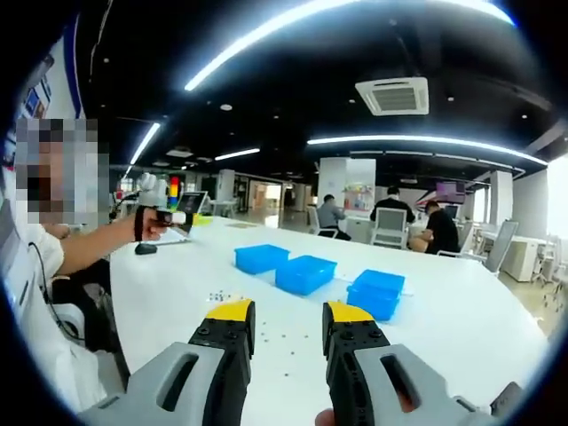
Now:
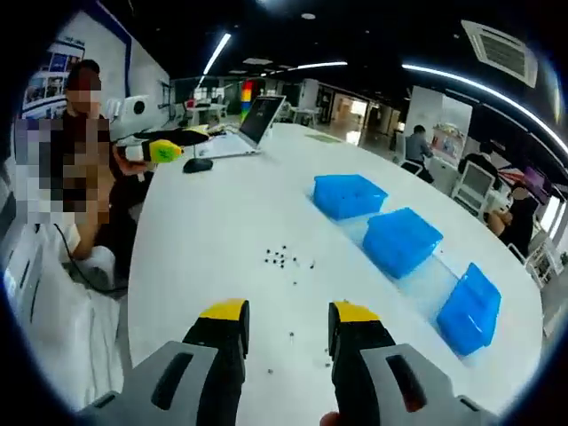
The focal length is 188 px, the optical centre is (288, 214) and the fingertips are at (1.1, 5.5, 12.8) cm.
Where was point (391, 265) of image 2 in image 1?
[298, 289]
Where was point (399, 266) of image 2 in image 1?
[305, 288]
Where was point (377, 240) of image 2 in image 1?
[284, 277]
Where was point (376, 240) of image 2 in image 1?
[283, 278]
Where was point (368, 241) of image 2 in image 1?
[278, 280]
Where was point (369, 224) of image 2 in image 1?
[276, 270]
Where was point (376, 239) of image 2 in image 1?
[283, 277]
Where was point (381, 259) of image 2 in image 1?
[290, 288]
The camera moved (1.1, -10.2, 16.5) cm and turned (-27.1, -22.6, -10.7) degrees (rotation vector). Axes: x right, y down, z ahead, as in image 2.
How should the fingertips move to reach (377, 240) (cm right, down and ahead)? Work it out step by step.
In image 1: (284, 277)
Lens distortion: small
With the camera's turn undone = (284, 277) rotated by (27.1, 22.6, 10.7) degrees = (357, 191)
Shift in y = 191 - 240 = -49 px
Pixels from centre = 191 - 214 = -23 px
Depth = (focal length · move down - pixels from centre · move ahead) / shift = (188 · (-10.2) - (-23) · 16.5) / (-49) = (-1917.6 - (-379.5)) / (-49) = -1538.1 / (-49) = 31.4 cm
Right of the camera ≈ 16.4 cm
Down from the camera ≈ 4.6 cm
From the fingertips = (right, down, depth) - fingertips = (16.4, 4.6, 31.4) - (1.1, 5.5, 12.8) = (15.3, -0.9, 18.6) cm
Would closing now pinch that exact spot? no
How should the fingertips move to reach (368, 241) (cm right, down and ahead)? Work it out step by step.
In image 1: (278, 280)
Lens distortion: small
With the camera's turn undone = (278, 280) rotated by (27.1, 22.6, 10.7) degrees = (350, 193)
Shift in y = 193 - 241 = -48 px
Pixels from centre = 193 - 214 = -21 px
Depth = (focal length · move down - pixels from centre · move ahead) / shift = (188 · (-10.2) - (-21) · 16.5) / (-48) = (-1917.6 - (-346.5)) / (-48) = -1571.1 / (-48) = 32.7 cm
Right of the camera ≈ 15.1 cm
Down from the camera ≈ 5.1 cm
From the fingertips = (right, down, depth) - fingertips = (15.1, 5.1, 32.7) - (1.1, 5.5, 12.8) = (14.0, -0.4, 19.9) cm
Would closing now pinch that exact spot? no
